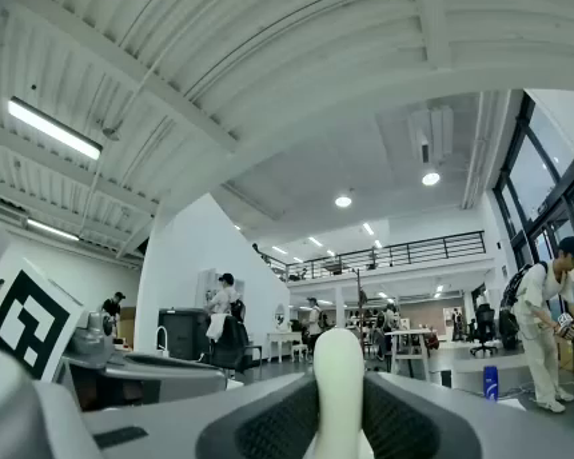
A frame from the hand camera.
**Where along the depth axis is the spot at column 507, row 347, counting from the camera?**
2.271 m.

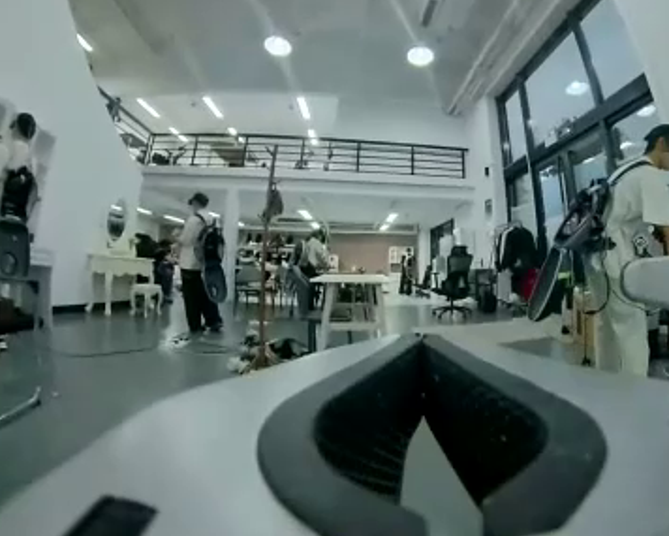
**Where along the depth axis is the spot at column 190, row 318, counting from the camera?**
3.545 m.

